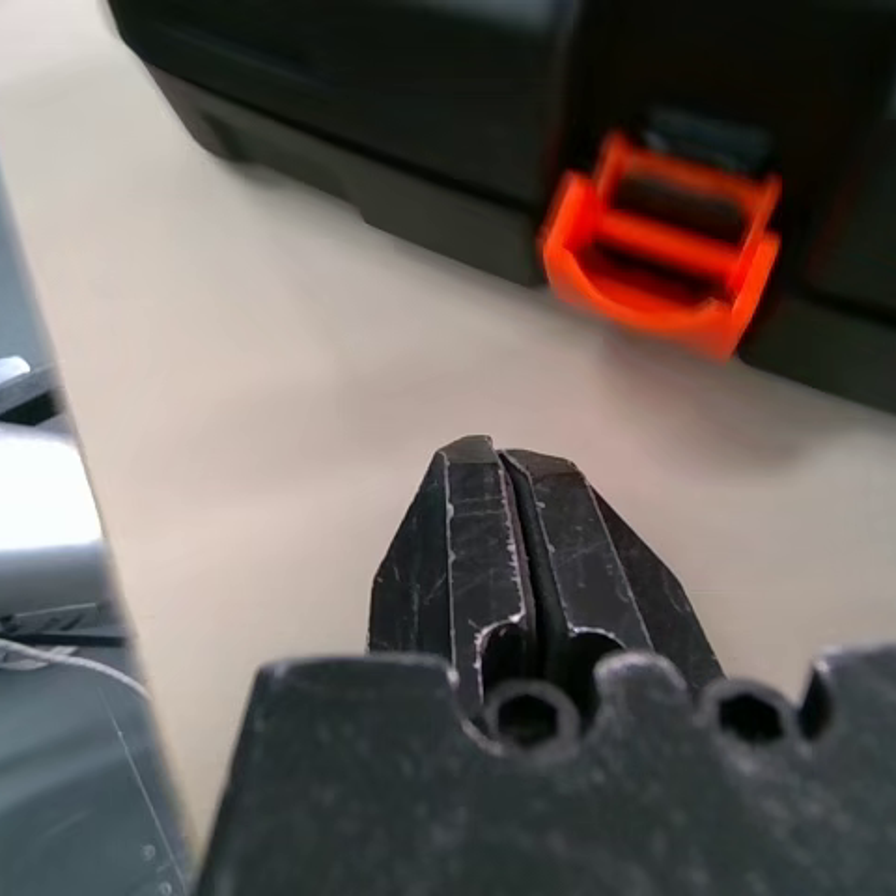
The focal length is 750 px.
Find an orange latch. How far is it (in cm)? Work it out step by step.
Pixel: (663, 243)
Edge pixels: (558, 197), (767, 276)
Apparent size = sqrt((767 - 558)**2 + (276 - 197)**2) = 223 px
Real size ~ 2.9 cm
Depth = focal length * real size / apparent size = 750 * 2.9 / 223 = 9.8 cm
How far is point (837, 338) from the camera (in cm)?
10.6
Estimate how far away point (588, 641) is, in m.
0.062
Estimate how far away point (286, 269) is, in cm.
14.5
